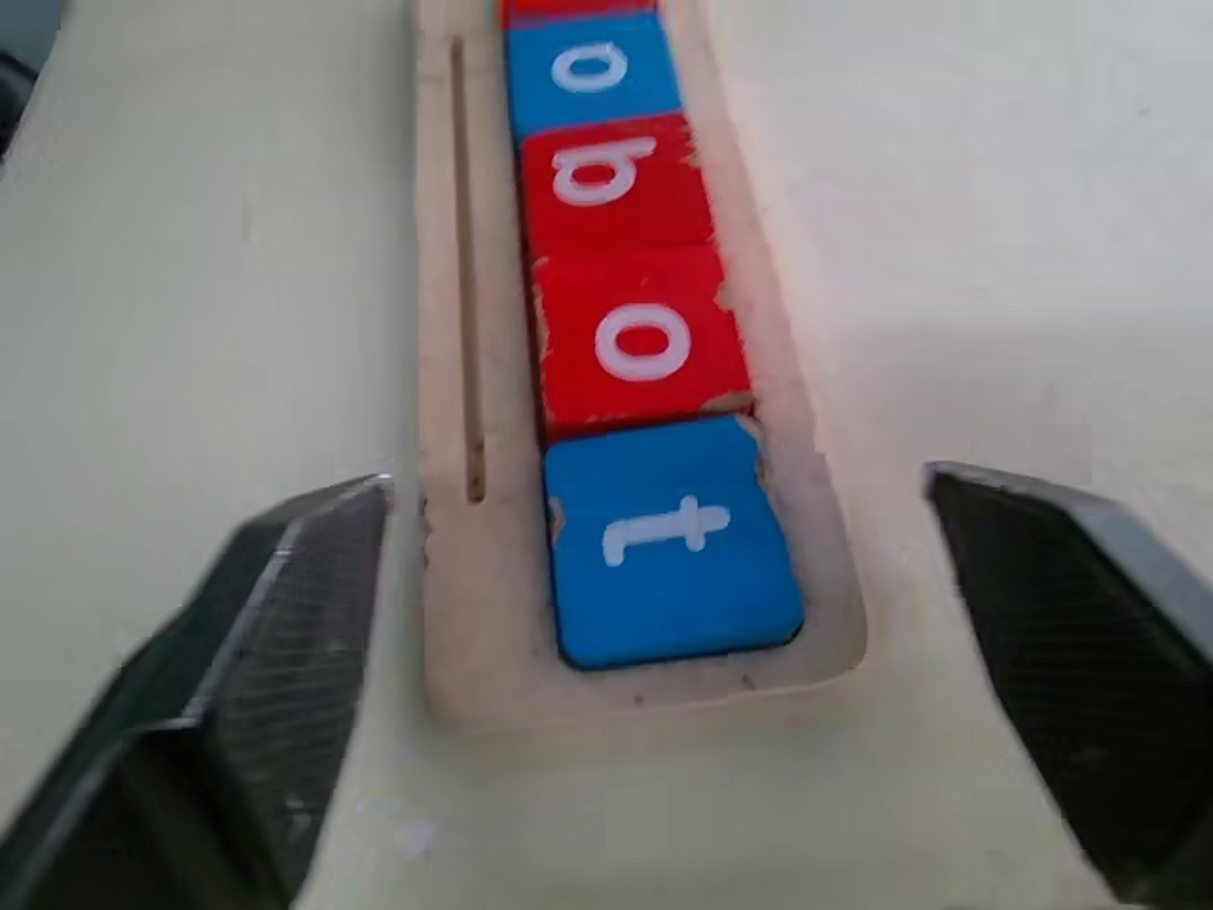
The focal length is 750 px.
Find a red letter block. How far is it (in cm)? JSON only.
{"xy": [637, 327], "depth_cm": 11.3}
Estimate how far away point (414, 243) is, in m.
0.141
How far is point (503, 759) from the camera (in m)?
0.099
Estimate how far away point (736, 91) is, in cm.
15.3
